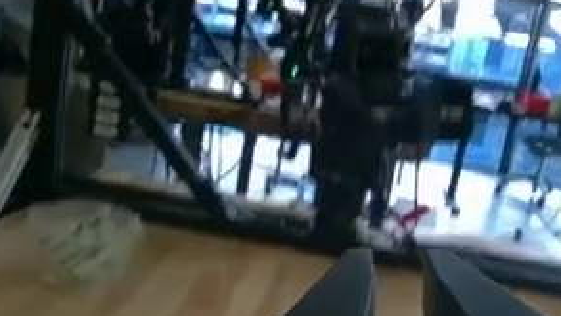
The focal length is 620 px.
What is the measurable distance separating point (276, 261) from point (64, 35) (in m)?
0.35

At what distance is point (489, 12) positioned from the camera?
150.77 inches

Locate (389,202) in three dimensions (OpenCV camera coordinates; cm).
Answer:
(14.1, 5.6, 78.9)

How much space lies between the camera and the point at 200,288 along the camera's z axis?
60.7cm

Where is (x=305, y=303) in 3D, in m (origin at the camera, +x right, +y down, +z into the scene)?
(0.003, 0.019, 0.083)

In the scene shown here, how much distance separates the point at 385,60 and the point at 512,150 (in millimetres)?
3658

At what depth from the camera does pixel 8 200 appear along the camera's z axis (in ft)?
2.46

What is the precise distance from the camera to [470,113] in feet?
1.94

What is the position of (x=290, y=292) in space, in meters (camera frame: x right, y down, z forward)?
(0.011, 0.135, 0.629)

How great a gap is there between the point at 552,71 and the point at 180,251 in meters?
3.73

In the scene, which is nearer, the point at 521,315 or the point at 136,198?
the point at 521,315

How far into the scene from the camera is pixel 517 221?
11.508 ft

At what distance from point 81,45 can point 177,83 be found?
114.8 cm

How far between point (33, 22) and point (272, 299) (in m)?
0.42

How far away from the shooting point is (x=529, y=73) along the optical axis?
3.87 metres

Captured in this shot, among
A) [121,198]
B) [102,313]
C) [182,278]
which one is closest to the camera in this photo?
[102,313]

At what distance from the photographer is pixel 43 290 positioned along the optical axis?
0.56 metres

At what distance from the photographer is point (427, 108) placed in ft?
1.84

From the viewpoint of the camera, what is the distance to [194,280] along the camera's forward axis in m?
0.62

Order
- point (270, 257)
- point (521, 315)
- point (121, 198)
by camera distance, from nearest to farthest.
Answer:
point (521, 315) → point (270, 257) → point (121, 198)

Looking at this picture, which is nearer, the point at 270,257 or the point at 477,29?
the point at 270,257

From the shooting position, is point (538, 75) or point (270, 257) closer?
point (270, 257)

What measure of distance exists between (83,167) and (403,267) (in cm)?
43.0
